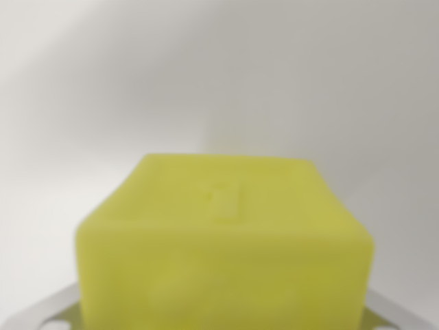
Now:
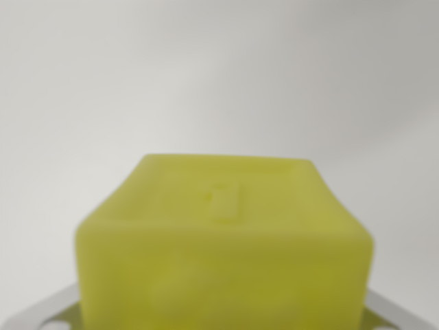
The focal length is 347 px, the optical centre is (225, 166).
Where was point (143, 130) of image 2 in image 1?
[30, 217]
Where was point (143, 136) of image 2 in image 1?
[32, 230]
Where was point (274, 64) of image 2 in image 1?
[333, 68]
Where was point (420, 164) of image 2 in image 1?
out of view
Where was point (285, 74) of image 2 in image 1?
[360, 92]
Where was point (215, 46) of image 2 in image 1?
[190, 24]
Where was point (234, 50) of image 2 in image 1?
[238, 34]
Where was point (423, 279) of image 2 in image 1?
out of view
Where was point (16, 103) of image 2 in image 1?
out of view
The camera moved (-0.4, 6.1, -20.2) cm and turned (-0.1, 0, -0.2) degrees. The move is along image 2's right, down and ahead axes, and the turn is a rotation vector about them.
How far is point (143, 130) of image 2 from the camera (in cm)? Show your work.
In image 1: (30, 217)
Lens distortion: small
Corrected for the turn = (30, 217) rotated by (0.1, 0, 0.2) degrees = (30, 216)
Parallax in x = 30 - 143 = -113 px
Pixels from centre = 30 - 225 = -195 px
Depth = (focal length * move right - pixels from centre * move ahead) / parallax = (347 * (-0.4) - (-195) * (-20.2)) / (-113) = (-138.8 - 3939) / (-113) = -4077.8 / (-113) = 36.1 cm
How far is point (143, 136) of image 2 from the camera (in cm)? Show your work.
In image 1: (32, 230)
Lens distortion: small
Corrected for the turn = (32, 230) rotated by (0.1, 0, 0.2) degrees = (32, 229)
Parallax in x = 32 - 143 = -111 px
Pixels from centre = 32 - 225 = -193 px
Depth = (focal length * move right - pixels from centre * move ahead) / parallax = (347 * (-0.4) - (-193) * (-20.2)) / (-111) = (-138.8 - 3898.6) / (-111) = -4037.4 / (-111) = 36.4 cm
